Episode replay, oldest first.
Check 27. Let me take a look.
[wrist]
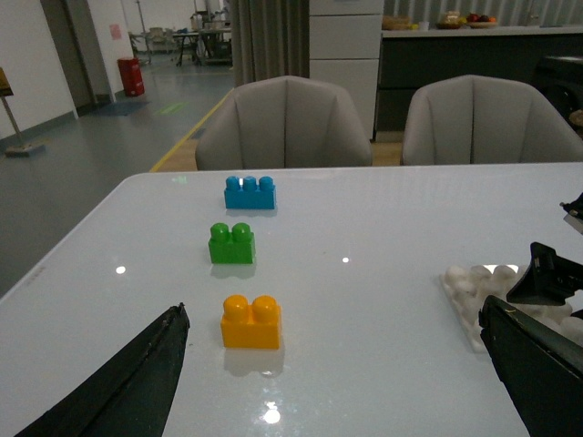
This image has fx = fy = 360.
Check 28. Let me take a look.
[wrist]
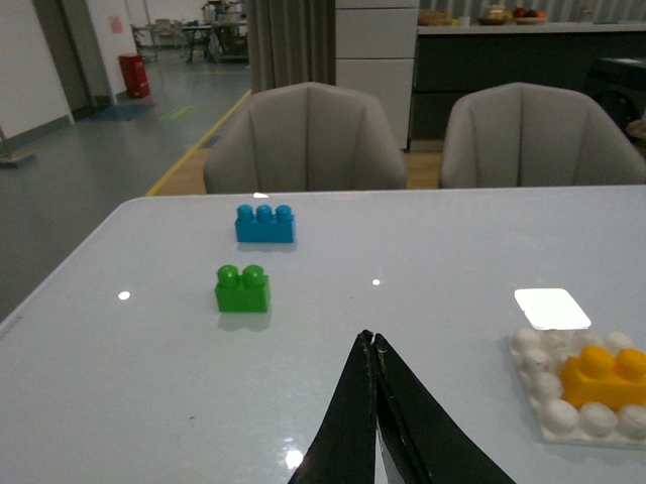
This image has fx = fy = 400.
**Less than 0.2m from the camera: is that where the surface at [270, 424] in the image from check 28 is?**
No

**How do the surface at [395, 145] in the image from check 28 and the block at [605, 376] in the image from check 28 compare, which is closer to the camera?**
the block at [605, 376] in the image from check 28

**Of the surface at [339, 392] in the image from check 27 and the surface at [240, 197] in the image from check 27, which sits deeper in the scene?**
It would be the surface at [240, 197] in the image from check 27.

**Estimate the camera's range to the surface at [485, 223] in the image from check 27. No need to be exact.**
0.64m.

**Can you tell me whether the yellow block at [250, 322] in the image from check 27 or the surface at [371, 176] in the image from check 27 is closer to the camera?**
That's the yellow block at [250, 322] in the image from check 27.

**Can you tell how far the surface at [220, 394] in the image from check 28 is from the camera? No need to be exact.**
Approximately 0.41m.

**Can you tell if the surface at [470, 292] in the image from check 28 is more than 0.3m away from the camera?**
Yes

